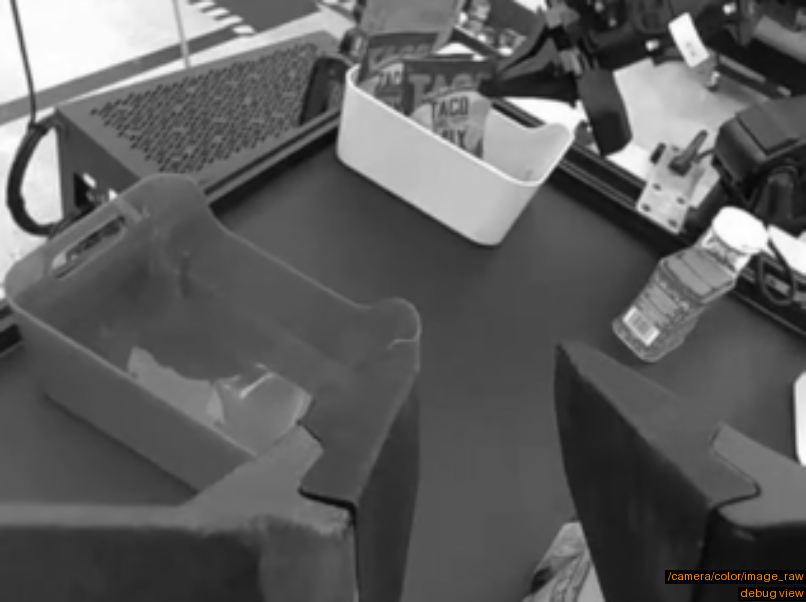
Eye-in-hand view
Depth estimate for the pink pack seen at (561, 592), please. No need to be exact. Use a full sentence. In camera coordinates, the pink pack seen at (561, 592) has a depth of 322 millimeters.
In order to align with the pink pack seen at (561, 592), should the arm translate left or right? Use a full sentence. The lateral correction needed for the pink pack seen at (561, 592) is to the right.
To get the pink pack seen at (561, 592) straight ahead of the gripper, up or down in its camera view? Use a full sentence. In the wrist camera frame, the gripper points at the pink pack seen at (561, 592) by going down.
